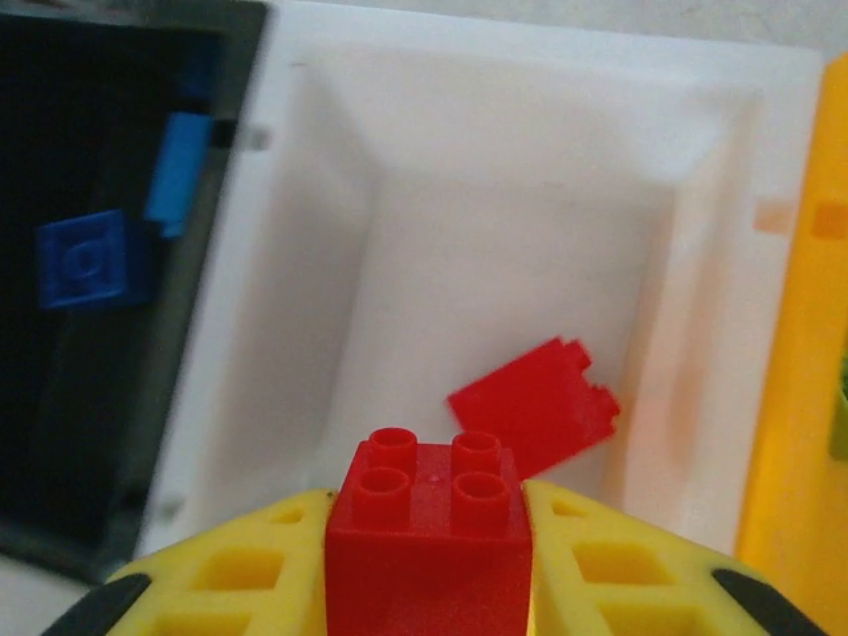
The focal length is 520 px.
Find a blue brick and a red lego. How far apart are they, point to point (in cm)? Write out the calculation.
Blue brick: pixel (96, 255), depth ≈ 18.9 cm
Red lego: pixel (428, 543), depth ≈ 7.4 cm
Offset across the image ≈ 13.2 cm
Depth offset = 18.9 - 7.4 = 11.5 cm
Total distance = √(offset across the image² + depth offset²) = √(13.2² + 11.5²) = 17.5 cm
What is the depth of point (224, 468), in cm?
12.2
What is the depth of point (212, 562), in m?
0.07
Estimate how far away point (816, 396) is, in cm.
9.4
